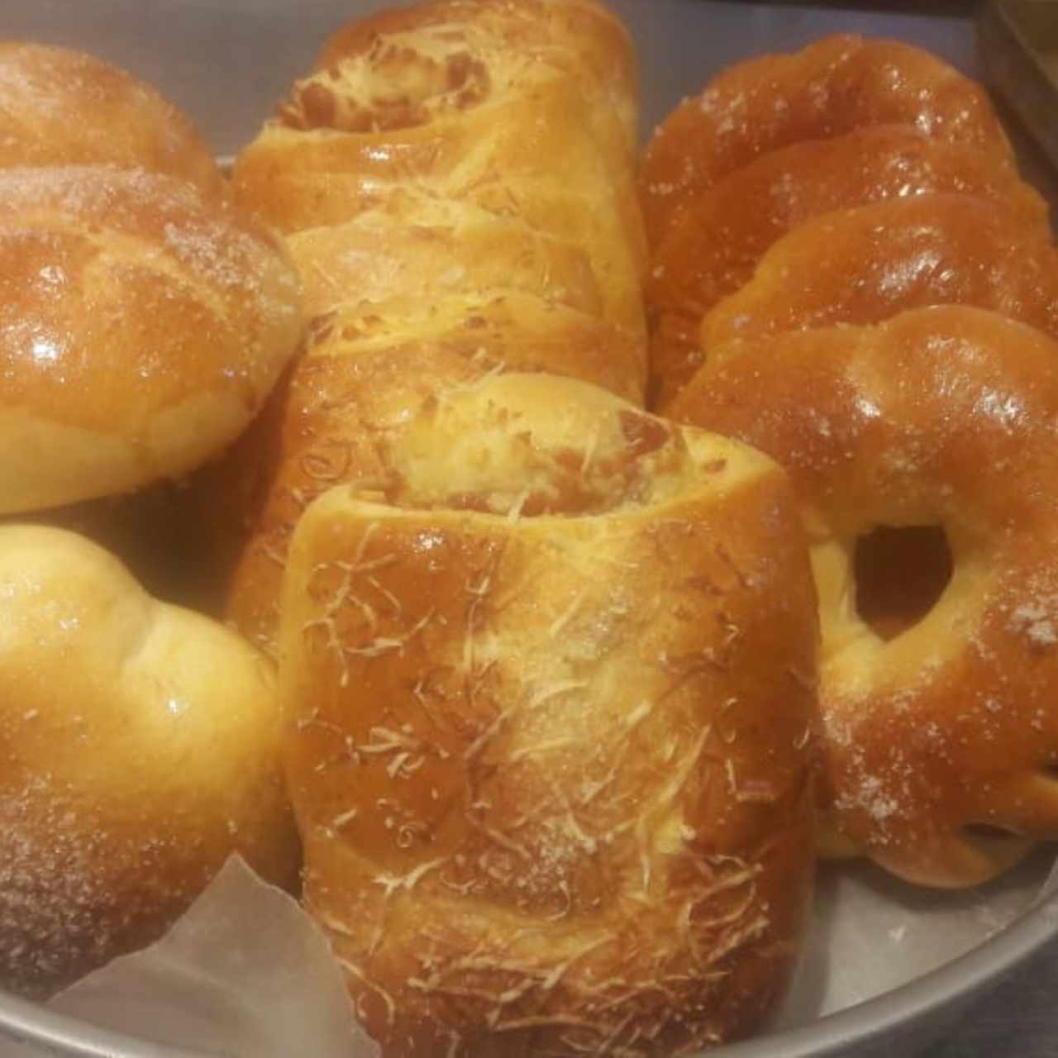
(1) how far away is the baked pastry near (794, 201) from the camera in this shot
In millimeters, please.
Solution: Roughly 420 mm
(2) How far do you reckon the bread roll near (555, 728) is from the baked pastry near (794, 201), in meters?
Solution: Roughly 0.151 m
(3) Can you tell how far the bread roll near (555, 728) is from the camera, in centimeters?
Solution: Roughly 31.4 cm
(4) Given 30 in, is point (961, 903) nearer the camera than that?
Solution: Yep
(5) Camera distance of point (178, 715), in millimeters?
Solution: Roughly 334 mm
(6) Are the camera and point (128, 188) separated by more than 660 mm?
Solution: Nope
